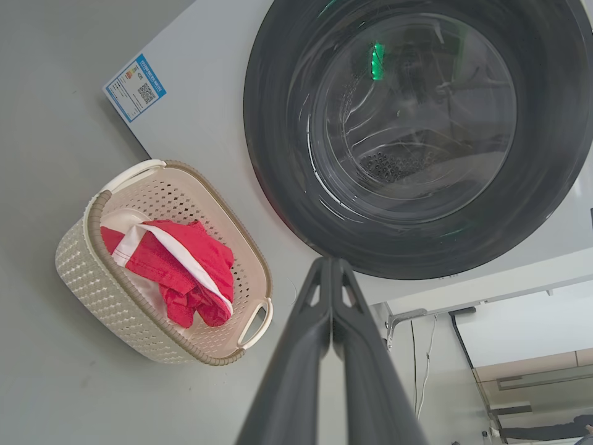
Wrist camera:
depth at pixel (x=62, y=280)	41.7 cm
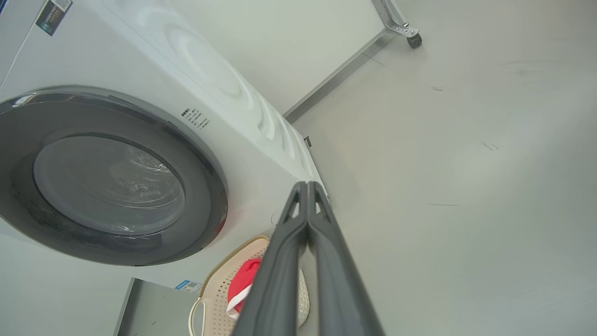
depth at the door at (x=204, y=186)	47.2 cm
